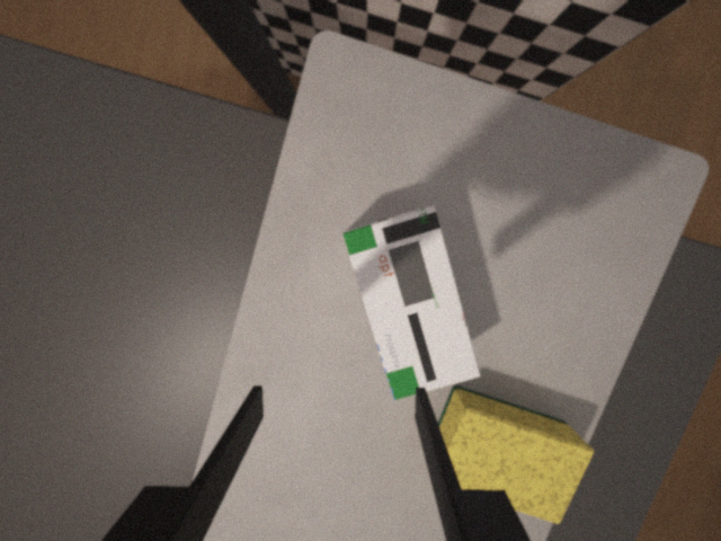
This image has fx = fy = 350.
Getting the TCP in line with the spot at pixel <403, 77> takes 40 mm to the right and 181 mm up.
Measured along the approach axis, the fingertips are short of the sponge at <514, 452> by 82 mm.
To land the fingertips on the box at <412, 301>, translate the gripper 43 mm to the right, 29 mm up and 71 mm forward.
To be level with the spot at pixel <487, 123>, the gripper must still advance 124 mm.
The forward offset of the spot at pixel <403, 77> from the gripper's fingertips along the approach axis is 124 mm.
In the wrist camera image, the vertical offset of the sponge at <514, 452> from the gripper's pointing line is 85 mm down.
